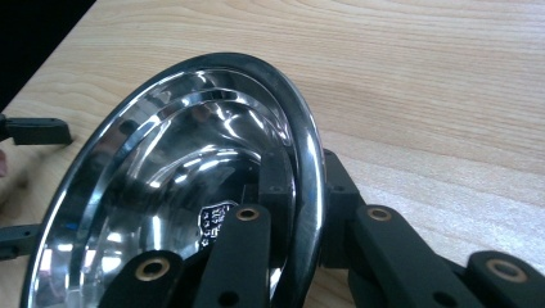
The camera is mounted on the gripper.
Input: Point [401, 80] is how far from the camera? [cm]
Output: 13
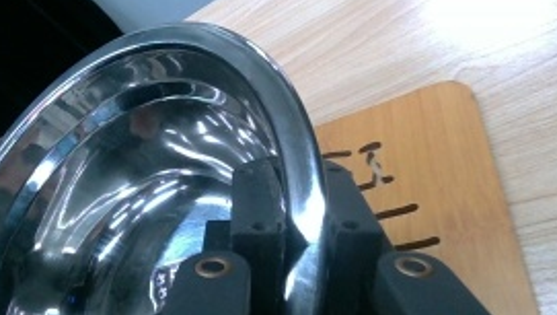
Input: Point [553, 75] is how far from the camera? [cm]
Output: 17
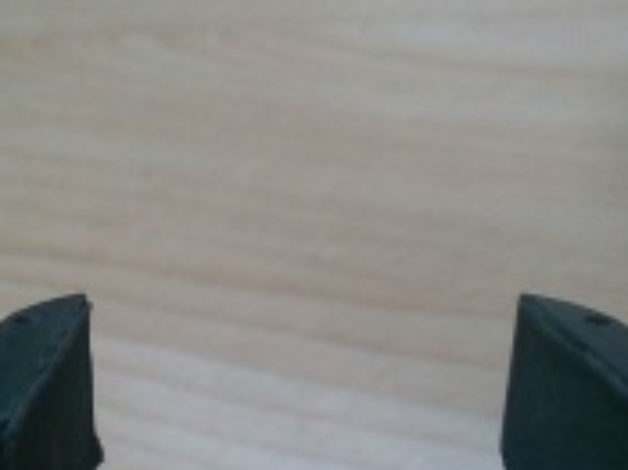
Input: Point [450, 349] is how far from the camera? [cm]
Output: 17
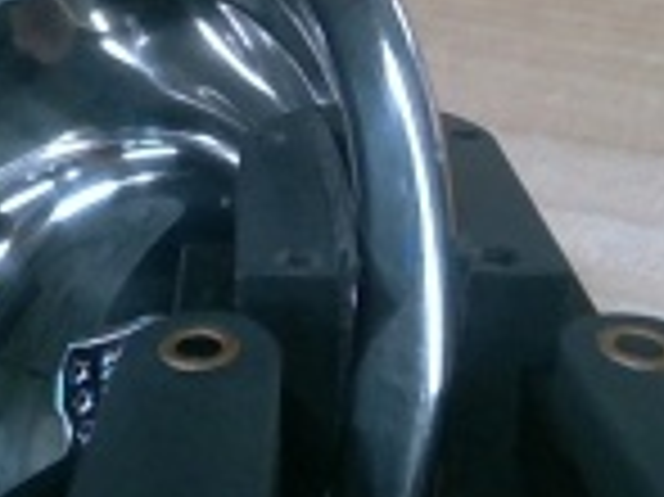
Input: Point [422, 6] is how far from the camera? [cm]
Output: 17
